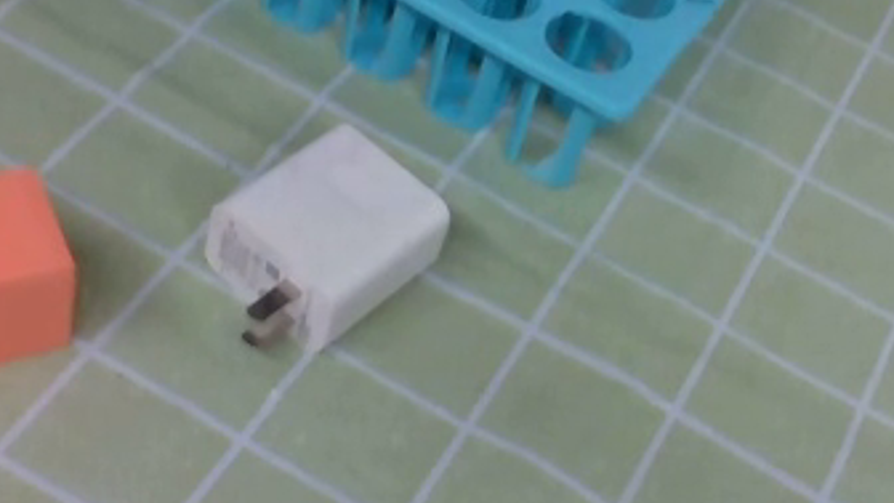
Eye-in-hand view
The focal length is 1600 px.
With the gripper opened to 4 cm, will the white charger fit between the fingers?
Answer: no
